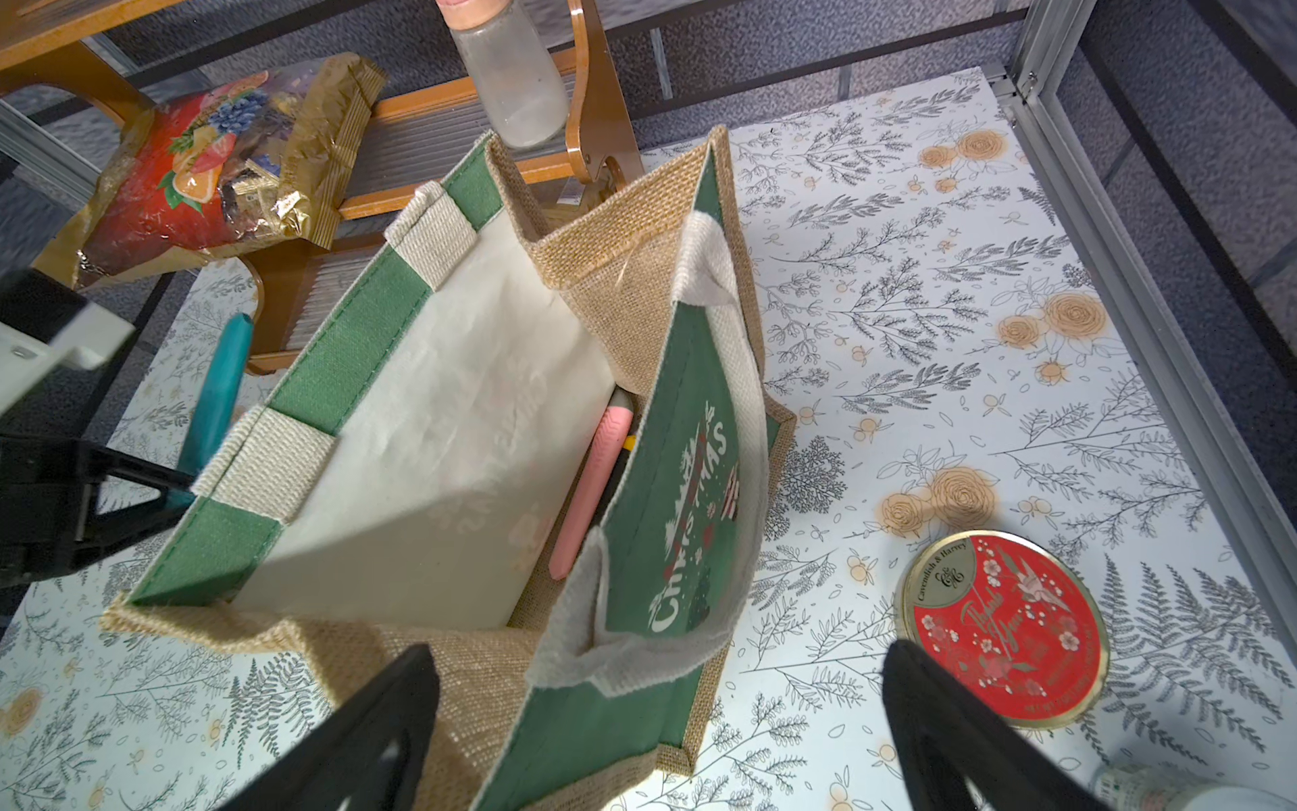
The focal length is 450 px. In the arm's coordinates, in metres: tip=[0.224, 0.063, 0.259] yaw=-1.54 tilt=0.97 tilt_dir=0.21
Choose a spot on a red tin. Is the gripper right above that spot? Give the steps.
Red tin: pixel (1003, 624)
Spot straight below the gripper: (745, 669)
Gap right in the picture ~ 0.151 m
Gap up in the picture ~ 0.022 m
Picture right, in the arm's axes = (cos(yaw), sin(yaw)) = (cos(-1.54), sin(-1.54)) = (0.031, -1.000)
Picture up, in the arm's axes = (-sin(yaw), cos(yaw)) = (1.000, 0.031)
Move = gap right * picture right + gap up * picture up = 0.151 * (0.031, -1.000) + 0.022 * (1.000, 0.031) = (0.027, -0.150) m
Goal = tip + move = (0.224, 0.063) + (0.027, -0.150) = (0.251, -0.087) m
Distance to move = sqrt(0.027**2 + (-0.150)**2) = 0.152 m
Lined up (within 0.02 m)? 0.152 >= 0.02, so no
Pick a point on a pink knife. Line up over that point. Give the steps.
Pink knife: pixel (590, 484)
Spot straight below the gripper: (745, 669)
Gap right in the picture ~ -0.118 m
Gap up in the picture ~ 0.127 m
Picture right, in the arm's axes = (cos(yaw), sin(yaw)) = (cos(-1.54), sin(-1.54)) = (0.031, -1.000)
Picture up, in the arm's axes = (-sin(yaw), cos(yaw)) = (1.000, 0.031)
Move = gap right * picture right + gap up * picture up = -0.118 * (0.031, -1.000) + 0.127 * (1.000, 0.031) = (0.123, 0.122) m
Goal = tip + move = (0.224, 0.063) + (0.123, 0.122) = (0.347, 0.185) m
Distance to move = sqrt(0.123**2 + 0.122**2) = 0.173 m
Already lined up (within 0.02 m)? 0.173 >= 0.02, so no
